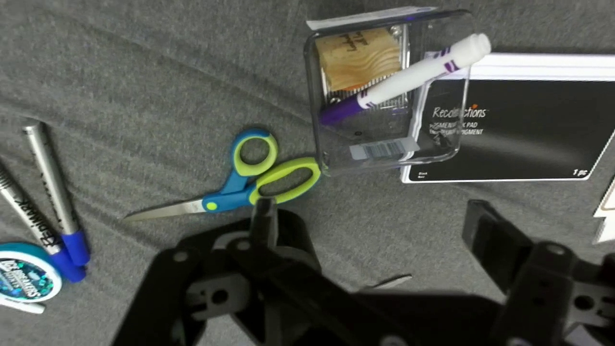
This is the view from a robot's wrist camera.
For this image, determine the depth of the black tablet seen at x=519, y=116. Roughly 33.0 cm.
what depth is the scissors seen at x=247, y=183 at Close to 35.9 cm.
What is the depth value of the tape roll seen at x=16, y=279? 38.2 cm, roughly.
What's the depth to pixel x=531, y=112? Its depth is about 32.9 cm.
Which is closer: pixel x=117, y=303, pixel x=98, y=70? Going with pixel x=98, y=70.
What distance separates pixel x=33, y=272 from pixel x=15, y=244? approx 3.6 cm
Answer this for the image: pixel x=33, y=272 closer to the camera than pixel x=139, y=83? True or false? False
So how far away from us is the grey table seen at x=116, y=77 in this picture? Roughly 28.8 cm.
